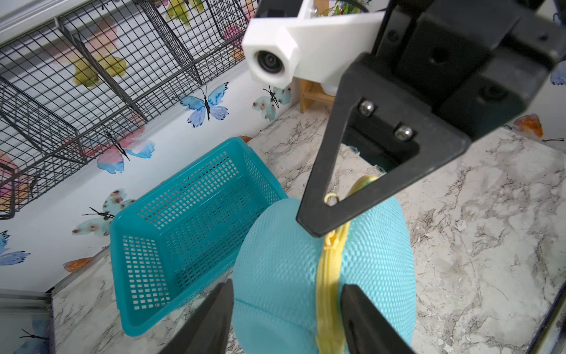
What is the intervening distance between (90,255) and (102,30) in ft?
1.723

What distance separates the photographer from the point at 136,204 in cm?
46.0

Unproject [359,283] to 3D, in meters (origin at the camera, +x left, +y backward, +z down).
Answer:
(-0.036, -0.097, 0.047)

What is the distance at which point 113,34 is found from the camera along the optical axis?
0.348 metres

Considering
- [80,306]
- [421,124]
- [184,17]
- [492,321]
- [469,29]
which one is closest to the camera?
[469,29]

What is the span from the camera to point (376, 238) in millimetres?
109

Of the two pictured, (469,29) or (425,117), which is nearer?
(469,29)

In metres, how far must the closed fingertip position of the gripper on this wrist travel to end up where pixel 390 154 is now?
0.087

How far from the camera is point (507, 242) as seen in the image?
382 mm

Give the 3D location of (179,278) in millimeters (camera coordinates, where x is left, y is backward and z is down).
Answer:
(247, -460, 213)

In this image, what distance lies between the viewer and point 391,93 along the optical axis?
0.313 feet

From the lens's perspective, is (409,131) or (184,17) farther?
(184,17)

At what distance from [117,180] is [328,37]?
1.889ft

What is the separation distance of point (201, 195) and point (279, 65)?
1.562ft

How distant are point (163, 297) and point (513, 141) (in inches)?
34.40

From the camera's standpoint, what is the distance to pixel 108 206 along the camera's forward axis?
0.501 m

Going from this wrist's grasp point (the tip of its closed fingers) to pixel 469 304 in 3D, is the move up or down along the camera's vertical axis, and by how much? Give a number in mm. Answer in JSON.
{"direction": "down", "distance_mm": 154}

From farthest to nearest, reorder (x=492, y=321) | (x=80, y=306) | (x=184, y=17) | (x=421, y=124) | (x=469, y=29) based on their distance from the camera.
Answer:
(x=80, y=306)
(x=184, y=17)
(x=492, y=321)
(x=421, y=124)
(x=469, y=29)

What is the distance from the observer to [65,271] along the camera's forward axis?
523 mm

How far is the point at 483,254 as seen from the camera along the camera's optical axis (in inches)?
14.95

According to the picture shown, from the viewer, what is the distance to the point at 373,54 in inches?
4.12

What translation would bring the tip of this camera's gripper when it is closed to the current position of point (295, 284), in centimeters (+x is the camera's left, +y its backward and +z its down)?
(-0.5, -0.4, -0.1)

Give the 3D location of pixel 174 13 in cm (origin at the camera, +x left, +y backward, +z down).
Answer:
(21.7, -38.5, -30.5)

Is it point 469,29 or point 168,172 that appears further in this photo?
point 168,172

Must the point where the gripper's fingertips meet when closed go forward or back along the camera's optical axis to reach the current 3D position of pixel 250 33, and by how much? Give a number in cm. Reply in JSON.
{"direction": "forward", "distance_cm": 2.7}

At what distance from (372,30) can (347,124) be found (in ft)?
0.155
